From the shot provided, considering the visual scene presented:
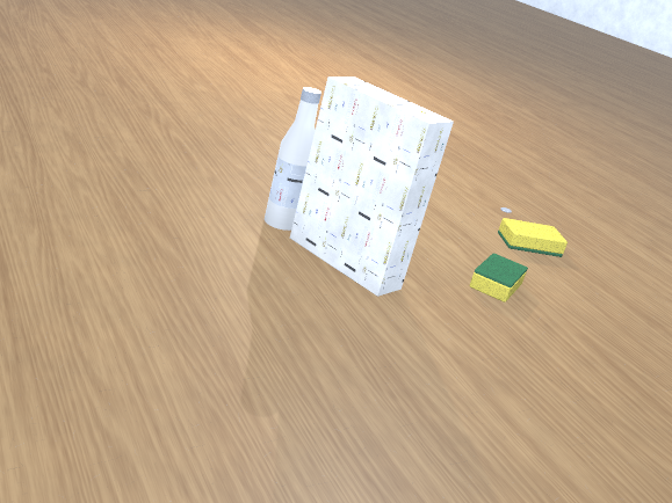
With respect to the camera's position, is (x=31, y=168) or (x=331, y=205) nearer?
(x=331, y=205)

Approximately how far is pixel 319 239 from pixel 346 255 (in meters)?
0.058

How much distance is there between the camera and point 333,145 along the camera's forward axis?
1.190 metres

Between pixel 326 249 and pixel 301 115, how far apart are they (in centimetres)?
21.5

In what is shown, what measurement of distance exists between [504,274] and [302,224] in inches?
12.98

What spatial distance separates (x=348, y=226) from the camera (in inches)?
47.09

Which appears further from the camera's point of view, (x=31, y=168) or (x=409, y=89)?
(x=409, y=89)

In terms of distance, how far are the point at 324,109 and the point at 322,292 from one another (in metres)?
0.275

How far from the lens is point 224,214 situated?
1.310 meters

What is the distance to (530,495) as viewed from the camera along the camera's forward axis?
33.78 inches

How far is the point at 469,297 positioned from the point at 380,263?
0.175 m

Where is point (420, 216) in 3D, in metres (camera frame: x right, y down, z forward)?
(0.122, -0.051, 1.161)

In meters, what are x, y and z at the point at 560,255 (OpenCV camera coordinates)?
(0.412, 0.007, 1.494)

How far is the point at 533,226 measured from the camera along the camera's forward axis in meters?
1.515

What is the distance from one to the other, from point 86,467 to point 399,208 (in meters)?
0.570

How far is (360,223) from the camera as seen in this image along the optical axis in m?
1.179

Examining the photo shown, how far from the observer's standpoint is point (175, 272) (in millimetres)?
1098

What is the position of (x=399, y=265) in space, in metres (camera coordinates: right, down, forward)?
(0.094, 0.021, 1.184)

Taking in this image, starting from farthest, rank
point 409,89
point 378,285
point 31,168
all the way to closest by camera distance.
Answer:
point 409,89 > point 31,168 > point 378,285

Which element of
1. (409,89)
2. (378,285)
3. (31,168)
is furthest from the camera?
(409,89)

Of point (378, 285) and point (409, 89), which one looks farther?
point (409, 89)

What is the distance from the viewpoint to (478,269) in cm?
127.4

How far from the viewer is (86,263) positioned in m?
1.061
